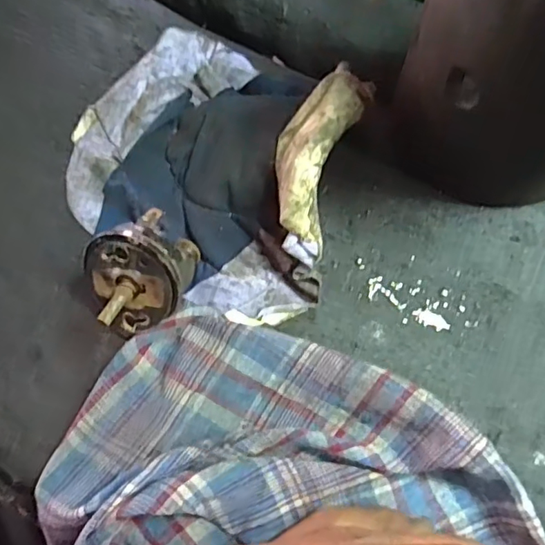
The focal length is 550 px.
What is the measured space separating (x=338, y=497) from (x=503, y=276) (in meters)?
0.140

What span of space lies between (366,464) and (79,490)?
0.412ft

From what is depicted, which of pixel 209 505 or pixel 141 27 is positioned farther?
pixel 141 27

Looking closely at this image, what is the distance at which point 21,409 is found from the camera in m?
0.252

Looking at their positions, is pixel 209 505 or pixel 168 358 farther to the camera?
pixel 168 358

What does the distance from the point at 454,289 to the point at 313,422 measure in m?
0.101

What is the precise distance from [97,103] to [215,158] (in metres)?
0.084

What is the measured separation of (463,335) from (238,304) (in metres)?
0.113

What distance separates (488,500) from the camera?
23.3cm

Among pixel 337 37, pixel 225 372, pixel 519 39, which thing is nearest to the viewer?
pixel 519 39

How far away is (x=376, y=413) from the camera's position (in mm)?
242

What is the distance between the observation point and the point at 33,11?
0.342 m

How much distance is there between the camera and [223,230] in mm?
284

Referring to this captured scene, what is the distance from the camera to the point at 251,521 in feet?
0.744

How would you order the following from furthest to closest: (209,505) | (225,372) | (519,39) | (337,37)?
(337,37), (225,372), (209,505), (519,39)

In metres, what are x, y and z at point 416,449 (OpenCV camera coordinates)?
(0.062, 0.076, 0.233)

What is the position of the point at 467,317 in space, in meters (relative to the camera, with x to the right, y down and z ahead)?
(0.099, 0.024, 0.278)

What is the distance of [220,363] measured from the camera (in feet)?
0.829

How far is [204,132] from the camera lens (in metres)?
0.286

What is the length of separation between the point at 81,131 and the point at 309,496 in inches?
8.88

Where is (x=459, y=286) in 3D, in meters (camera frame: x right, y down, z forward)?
(0.096, 0.008, 0.283)

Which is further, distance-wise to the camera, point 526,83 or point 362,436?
point 362,436

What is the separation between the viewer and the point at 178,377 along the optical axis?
9.84 inches
